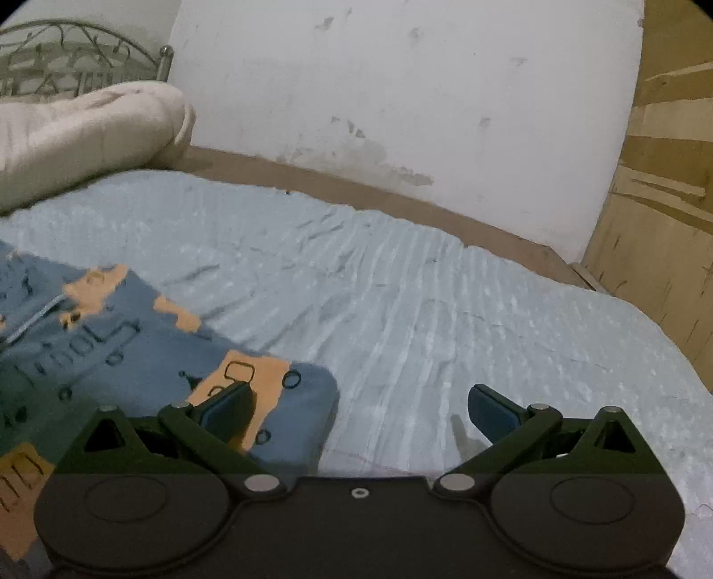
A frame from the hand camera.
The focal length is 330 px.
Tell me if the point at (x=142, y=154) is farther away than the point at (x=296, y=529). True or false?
true

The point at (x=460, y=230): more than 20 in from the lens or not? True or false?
true

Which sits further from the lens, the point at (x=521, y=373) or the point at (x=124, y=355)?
the point at (x=521, y=373)

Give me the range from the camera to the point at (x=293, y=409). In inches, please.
around 5.6 in

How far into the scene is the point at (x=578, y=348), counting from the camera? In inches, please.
around 12.7 in

